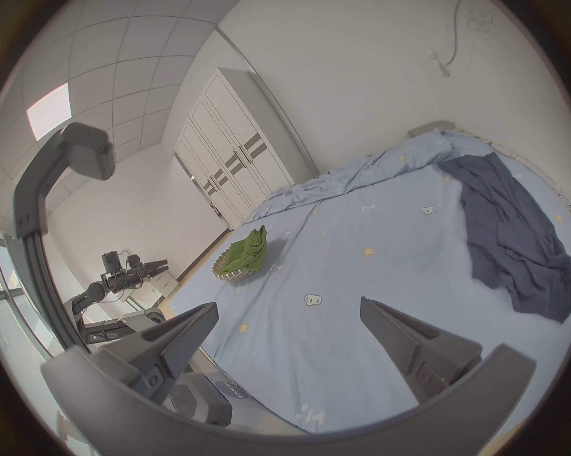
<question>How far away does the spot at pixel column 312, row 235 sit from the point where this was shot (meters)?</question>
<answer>About 0.63 m.</answer>
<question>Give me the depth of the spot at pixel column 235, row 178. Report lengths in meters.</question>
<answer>About 1.90 m.</answer>
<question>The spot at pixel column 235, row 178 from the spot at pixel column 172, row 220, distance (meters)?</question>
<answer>About 2.06 m.</answer>
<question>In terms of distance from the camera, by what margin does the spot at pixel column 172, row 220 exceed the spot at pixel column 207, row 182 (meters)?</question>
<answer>About 0.64 m.</answer>
